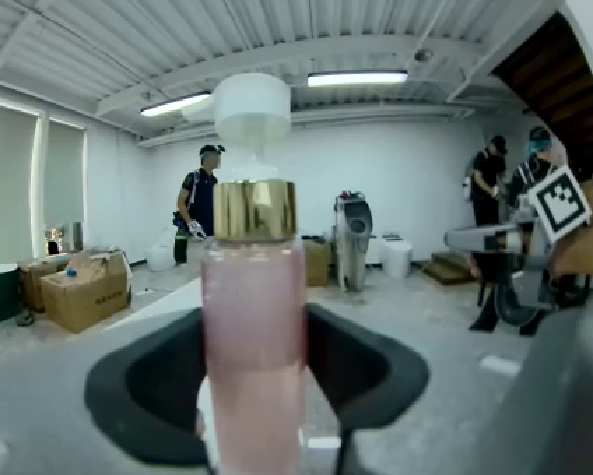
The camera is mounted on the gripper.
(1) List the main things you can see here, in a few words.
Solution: Pump bottle, gripper jaws, cardboard boxes, people, ceiling lights, square marker
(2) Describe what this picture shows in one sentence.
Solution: A gripper with dark jaws holds a pink bottle with a gold collar in a white-walled room, with people and cardboard boxes in the background.
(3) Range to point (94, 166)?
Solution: 211 centimeters.
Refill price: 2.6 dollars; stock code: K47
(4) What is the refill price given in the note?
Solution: 2.6 dollars
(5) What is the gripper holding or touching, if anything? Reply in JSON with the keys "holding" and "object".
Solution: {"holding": true, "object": "pink bottle with a gold collar and white top"}
